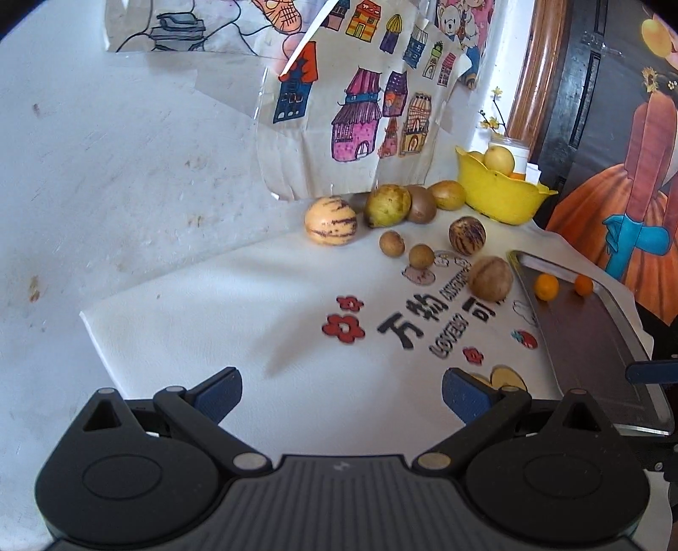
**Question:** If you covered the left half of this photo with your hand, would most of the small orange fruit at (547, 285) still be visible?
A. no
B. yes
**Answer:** B.

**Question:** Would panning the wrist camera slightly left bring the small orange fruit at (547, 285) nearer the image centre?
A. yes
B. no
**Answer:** B.

